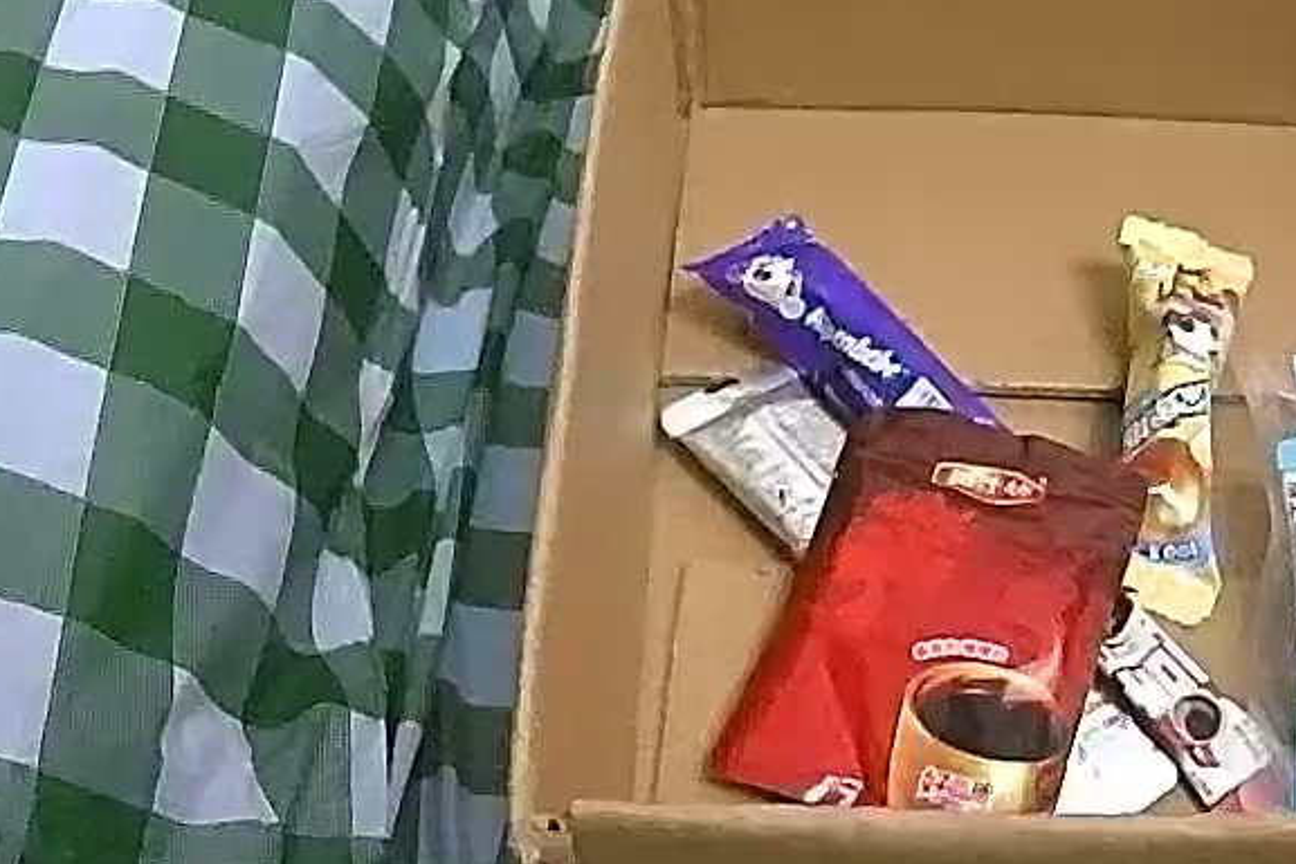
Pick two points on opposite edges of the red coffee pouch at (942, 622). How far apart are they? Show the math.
Real size ≈ 7.5 cm
Edges: (793, 572), (1095, 675)
Size in pixels = √((1095 − 793)² + (675 − 572)²) = 319 px
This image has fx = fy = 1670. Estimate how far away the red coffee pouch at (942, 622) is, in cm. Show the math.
Depth = focal length × real size / size in pixels = 1670 × 7.5 / 319 = 39.3 cm
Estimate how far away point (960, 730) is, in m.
0.362
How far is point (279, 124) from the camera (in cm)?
40.8
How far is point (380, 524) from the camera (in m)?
0.446
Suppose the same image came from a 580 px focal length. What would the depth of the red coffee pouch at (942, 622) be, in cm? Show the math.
Depth = focal length × real size / size in pixels = 580 × 7.5 / 319 = 13.6 cm
